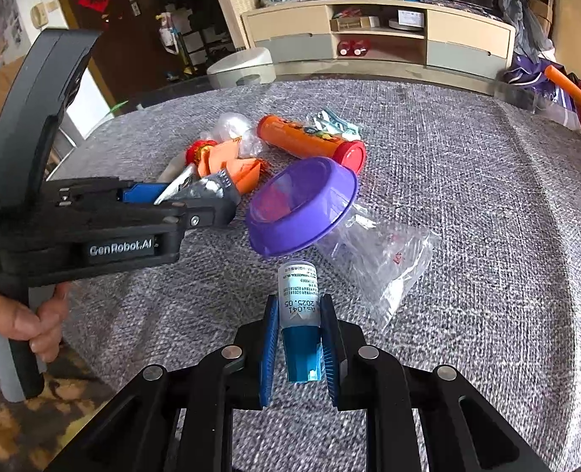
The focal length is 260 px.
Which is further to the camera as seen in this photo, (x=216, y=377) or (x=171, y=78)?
(x=171, y=78)

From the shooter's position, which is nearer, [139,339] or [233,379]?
[233,379]

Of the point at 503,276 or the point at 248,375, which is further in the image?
the point at 503,276

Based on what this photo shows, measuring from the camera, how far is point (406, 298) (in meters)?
0.126

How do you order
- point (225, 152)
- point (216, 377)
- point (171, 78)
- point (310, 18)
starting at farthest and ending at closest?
point (171, 78) > point (310, 18) > point (225, 152) > point (216, 377)

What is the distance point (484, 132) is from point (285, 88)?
0.833ft

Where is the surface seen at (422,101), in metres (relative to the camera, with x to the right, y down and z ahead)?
(0.149, -0.153, 0.237)

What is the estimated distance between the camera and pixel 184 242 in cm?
18.1

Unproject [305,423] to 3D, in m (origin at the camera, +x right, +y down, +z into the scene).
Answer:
(0.006, 0.089, 0.099)

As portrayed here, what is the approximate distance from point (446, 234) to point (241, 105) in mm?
282

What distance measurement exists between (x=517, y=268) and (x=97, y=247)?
0.219 m

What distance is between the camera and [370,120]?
229 mm

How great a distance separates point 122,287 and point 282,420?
15.0cm

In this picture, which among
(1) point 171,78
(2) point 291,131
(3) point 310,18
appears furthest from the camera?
(1) point 171,78

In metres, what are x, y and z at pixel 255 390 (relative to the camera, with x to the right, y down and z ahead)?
(-0.010, 0.044, 0.065)

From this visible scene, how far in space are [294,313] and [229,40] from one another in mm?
2081

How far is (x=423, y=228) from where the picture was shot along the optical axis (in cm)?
14.8

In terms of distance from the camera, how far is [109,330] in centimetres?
14.7

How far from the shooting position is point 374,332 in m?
0.120

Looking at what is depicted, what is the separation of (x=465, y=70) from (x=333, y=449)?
1548mm

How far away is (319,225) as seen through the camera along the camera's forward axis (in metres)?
0.120

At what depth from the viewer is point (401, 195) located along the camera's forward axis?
0.551 feet

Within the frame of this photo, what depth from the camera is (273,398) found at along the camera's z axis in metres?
0.109
